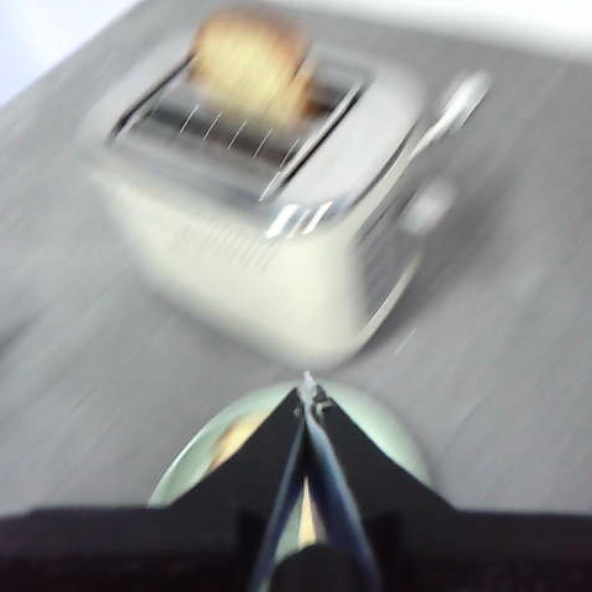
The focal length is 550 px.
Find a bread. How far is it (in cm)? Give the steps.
Position in the image: (250, 68)
Edge pixels: (191, 50), (311, 79)
Size in the image = √((311 − 191)² + (79 − 50)²) = 123 px
True size ≈ 9.4 cm
Distance = focal length × true size / size in the image = 550 × 9.4 / 123 = 42.0 cm
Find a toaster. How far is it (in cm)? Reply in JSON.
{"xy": [283, 234], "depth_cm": 34.8}
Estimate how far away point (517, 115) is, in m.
0.643
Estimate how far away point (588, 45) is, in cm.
68.1
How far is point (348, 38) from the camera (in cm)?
79.6
